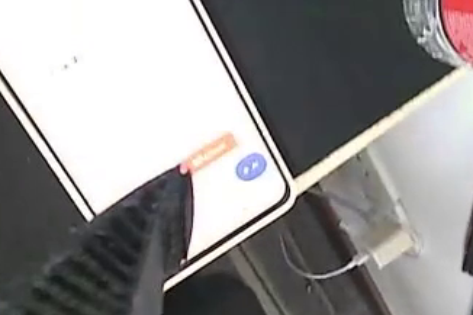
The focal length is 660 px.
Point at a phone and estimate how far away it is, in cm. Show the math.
Position in the image: (83, 9)
Edge pixels: (11, 107), (200, 3)
Apparent span = √((200 − 11)² + (107 − 3)²) = 216 px
Real span ≈ 7.8 cm
Depth = focal length × real span / apparent span = 660 × 7.8 / 216 = 23.8 cm
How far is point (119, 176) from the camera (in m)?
0.25
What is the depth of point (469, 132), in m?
0.54
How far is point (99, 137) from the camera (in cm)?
24.3
